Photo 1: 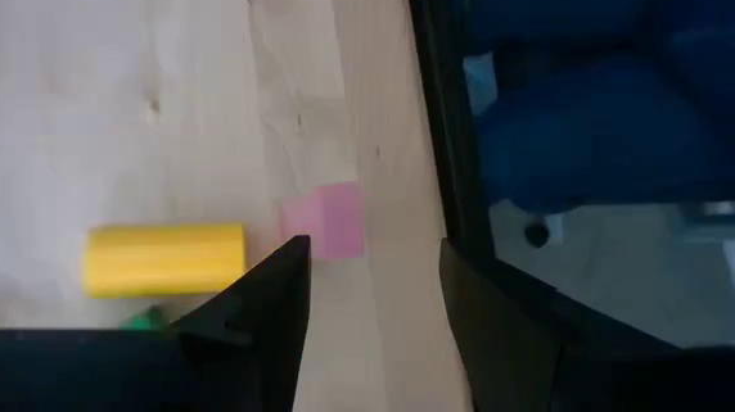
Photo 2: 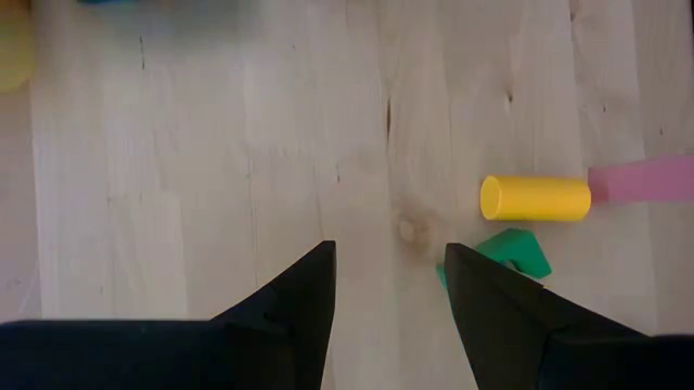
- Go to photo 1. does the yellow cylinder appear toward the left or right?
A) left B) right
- A
